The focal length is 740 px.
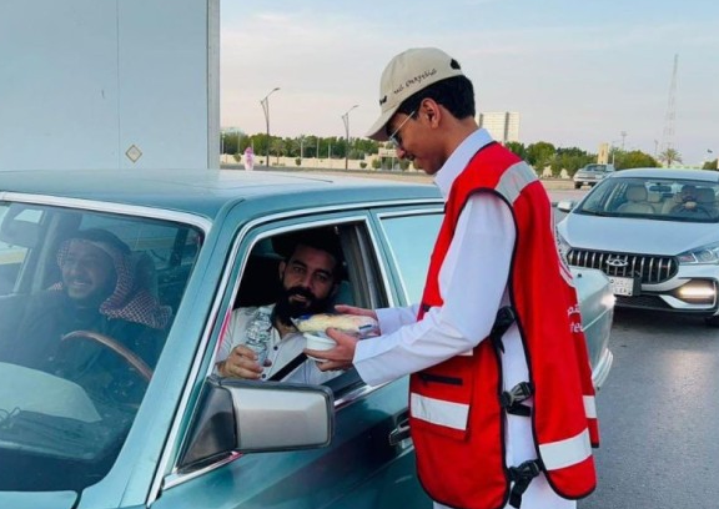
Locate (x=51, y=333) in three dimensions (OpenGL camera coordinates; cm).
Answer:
(-86, -22, -207)

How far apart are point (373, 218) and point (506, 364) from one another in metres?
0.87

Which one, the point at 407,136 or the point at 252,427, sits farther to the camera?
the point at 407,136

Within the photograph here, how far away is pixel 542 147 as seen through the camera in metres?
70.7

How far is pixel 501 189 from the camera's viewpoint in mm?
1804

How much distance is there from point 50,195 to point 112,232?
0.71ft

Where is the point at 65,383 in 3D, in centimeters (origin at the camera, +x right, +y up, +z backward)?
(-76, -33, -190)

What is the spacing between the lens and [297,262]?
8.64 ft

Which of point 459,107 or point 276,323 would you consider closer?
point 459,107

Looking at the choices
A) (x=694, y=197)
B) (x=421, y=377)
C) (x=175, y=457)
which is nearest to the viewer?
(x=175, y=457)

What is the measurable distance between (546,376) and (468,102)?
743 millimetres

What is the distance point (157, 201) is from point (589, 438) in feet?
4.43

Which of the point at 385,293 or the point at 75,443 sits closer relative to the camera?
the point at 75,443

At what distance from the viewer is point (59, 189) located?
88.0 inches

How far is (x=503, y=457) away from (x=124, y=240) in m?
1.26

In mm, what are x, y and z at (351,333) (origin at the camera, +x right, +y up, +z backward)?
(-22, -219, -2041)

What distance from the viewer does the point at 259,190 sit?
7.23ft

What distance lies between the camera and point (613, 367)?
6473 millimetres

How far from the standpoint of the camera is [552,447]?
1.84 meters

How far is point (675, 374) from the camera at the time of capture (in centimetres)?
629

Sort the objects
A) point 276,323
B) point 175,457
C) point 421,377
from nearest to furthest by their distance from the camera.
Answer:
point 175,457 < point 421,377 < point 276,323

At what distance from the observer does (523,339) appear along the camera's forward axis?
184 centimetres

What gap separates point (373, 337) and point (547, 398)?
19.3 inches
